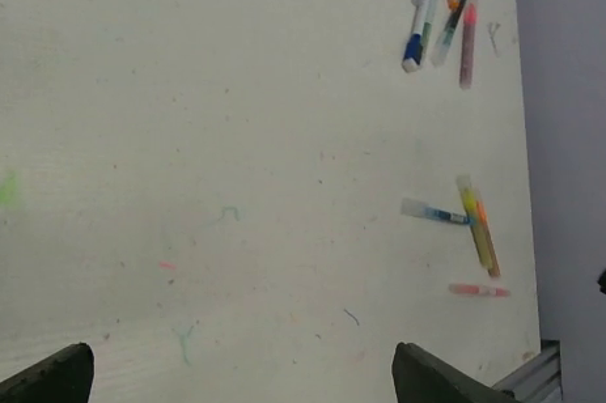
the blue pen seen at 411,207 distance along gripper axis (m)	0.287
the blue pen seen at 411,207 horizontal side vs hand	right
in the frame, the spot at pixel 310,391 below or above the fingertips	below
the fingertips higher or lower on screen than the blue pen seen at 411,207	lower
